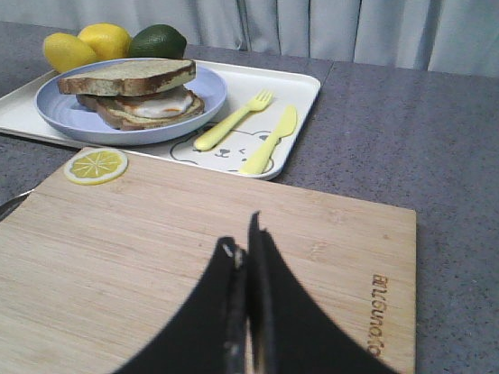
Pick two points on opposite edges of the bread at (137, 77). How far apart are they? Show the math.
Real size ~ 16.7 cm
Endpoints: (58, 80), (195, 75)
Apparent size = sqrt((195 - 58)**2 + (80 - 75)**2) = 137 px
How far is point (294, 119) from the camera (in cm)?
53.0
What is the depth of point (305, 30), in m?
0.71
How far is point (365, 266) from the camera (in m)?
0.33
